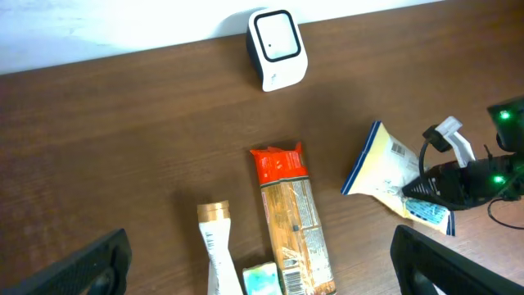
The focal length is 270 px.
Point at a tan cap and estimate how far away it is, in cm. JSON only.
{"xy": [214, 211], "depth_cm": 38.9}
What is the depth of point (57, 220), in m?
0.402
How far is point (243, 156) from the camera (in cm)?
47.7
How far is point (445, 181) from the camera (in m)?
0.393
